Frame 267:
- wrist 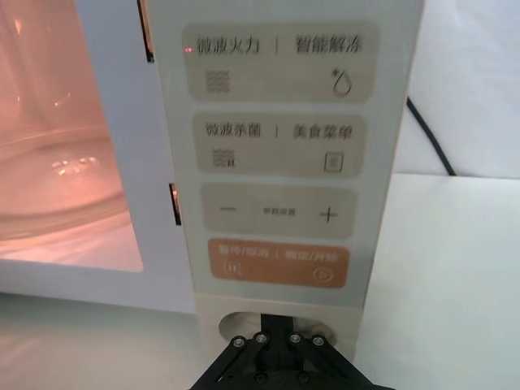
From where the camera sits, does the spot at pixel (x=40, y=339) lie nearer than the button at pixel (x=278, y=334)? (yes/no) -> No
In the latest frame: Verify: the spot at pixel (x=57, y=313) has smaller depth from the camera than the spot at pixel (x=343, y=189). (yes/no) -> No
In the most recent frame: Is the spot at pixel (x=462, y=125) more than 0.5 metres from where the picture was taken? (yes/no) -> No
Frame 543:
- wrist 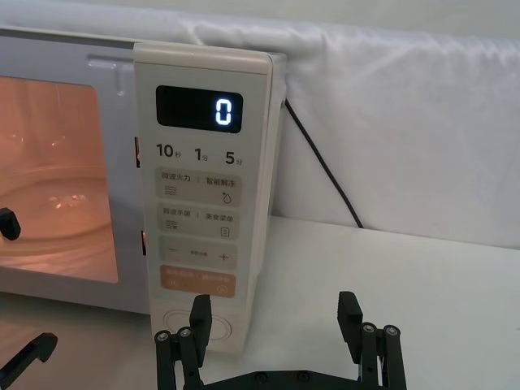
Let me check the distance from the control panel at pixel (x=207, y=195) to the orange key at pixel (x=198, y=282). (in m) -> 0.074 metres
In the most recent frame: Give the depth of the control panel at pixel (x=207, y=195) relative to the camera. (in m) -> 0.214 metres
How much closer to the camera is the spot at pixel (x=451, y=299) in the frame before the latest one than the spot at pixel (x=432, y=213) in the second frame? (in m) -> 0.269 metres
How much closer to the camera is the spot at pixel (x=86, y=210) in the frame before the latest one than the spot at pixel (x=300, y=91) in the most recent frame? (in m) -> 0.206 metres
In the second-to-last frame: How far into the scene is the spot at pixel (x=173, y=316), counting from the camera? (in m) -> 0.221 metres
